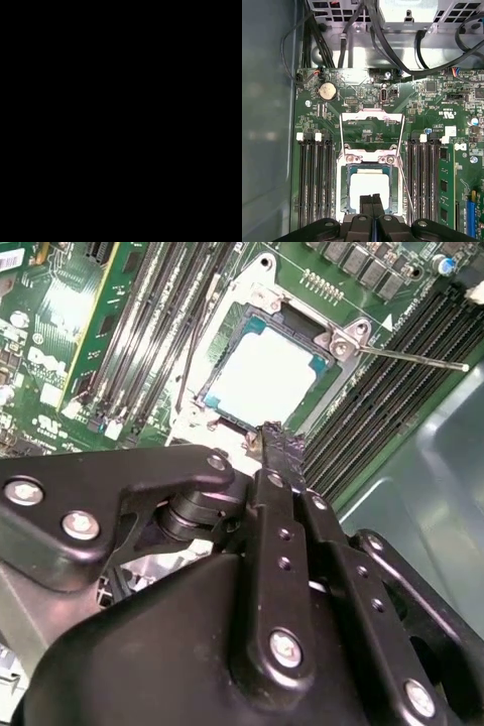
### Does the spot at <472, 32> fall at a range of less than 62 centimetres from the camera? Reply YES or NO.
YES.

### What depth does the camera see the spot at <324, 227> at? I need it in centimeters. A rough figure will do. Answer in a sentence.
Along the camera's viewing axis, the spot at <324, 227> is 10 centimetres out.

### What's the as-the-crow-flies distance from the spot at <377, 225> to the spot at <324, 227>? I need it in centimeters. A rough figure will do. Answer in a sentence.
Going straight from the spot at <377, 225> to the spot at <324, 227> covers 3 centimetres.

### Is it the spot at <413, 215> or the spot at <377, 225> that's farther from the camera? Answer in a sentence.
Between the spot at <413, 215> and the spot at <377, 225>, the object deeper in the scene is the spot at <413, 215>.

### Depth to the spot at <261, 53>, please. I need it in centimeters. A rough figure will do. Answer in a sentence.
The distance from the camera to the spot at <261, 53> is 17 centimetres.

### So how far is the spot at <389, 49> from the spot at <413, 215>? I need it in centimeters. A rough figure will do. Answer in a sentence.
As the crow flies, the spot at <389, 49> to the spot at <413, 215> is 18 centimetres.

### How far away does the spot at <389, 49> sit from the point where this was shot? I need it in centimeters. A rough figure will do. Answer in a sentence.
The spot at <389, 49> lies at roughly 19 centimetres from the camera.

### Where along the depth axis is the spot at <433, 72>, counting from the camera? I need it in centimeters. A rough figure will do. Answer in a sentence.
The camera sees the spot at <433, 72> at a depth of 24 centimetres.

